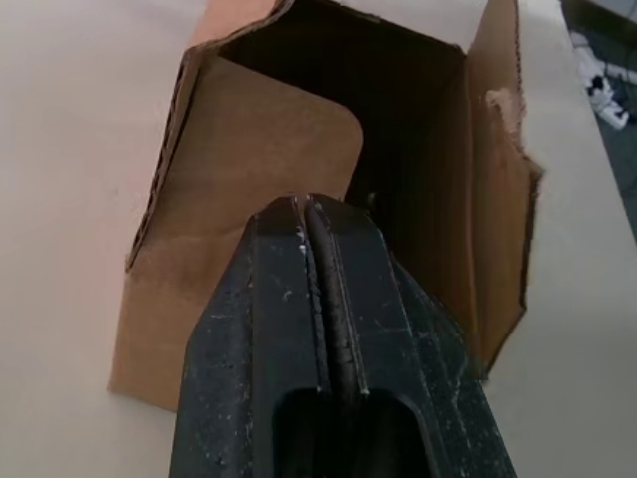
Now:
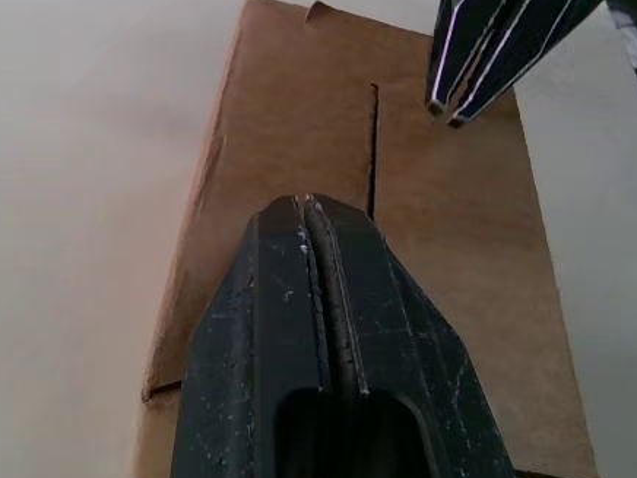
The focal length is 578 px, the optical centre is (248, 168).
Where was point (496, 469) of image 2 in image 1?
on the gripper
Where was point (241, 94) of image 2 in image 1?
moved
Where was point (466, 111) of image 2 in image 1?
moved
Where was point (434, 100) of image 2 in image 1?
moved
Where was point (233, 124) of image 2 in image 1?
moved
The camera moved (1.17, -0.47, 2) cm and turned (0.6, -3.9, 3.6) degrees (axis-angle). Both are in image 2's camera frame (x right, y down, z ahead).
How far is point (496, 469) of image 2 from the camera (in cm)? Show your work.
In image 1: it moves with the camera, so can't triangulate
Depth by eye ≈ 5.5 cm
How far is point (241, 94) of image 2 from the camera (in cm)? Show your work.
In image 1: it moved, so can't triangulate
Depth by eye ≈ 11.9 cm
